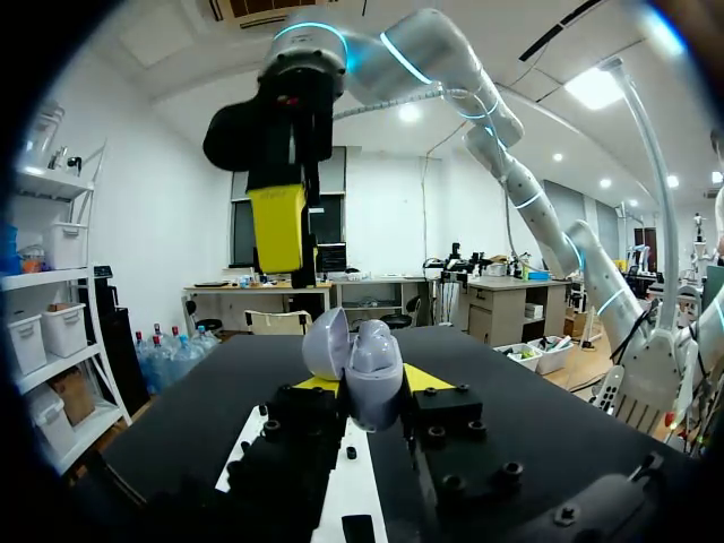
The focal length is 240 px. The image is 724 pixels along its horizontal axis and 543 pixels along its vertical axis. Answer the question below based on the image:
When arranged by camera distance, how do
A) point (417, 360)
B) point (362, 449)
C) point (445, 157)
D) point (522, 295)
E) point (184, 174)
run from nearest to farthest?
point (362, 449) → point (417, 360) → point (522, 295) → point (184, 174) → point (445, 157)

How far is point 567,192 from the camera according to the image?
10.657ft

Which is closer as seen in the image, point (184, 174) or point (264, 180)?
point (264, 180)

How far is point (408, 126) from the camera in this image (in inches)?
91.95

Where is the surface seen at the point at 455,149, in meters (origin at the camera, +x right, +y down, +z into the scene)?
(1.152, -1.768, 2.856)

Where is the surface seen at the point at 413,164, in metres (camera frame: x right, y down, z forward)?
(0.562, -1.548, 3.016)

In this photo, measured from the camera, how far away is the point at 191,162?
6.404ft

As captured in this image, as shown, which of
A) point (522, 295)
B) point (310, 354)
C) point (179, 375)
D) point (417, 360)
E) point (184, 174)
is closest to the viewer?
point (310, 354)

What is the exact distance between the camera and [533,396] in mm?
277

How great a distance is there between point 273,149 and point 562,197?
16.406 ft

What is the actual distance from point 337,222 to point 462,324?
195.4 centimetres

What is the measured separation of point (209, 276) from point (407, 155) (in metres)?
3.155

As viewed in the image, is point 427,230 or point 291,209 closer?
point 291,209

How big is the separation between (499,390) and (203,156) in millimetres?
3444

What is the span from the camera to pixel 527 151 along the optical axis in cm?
243.8

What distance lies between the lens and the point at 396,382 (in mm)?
87

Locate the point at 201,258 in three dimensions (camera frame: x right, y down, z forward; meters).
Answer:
(-2.137, -0.223, 2.419)

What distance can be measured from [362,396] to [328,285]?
2191 mm

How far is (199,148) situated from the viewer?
204.6cm

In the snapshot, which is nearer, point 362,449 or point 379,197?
point 362,449

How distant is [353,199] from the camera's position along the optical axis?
9.679 feet

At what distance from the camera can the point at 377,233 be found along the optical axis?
9.786 ft

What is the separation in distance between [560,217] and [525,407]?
14.957ft
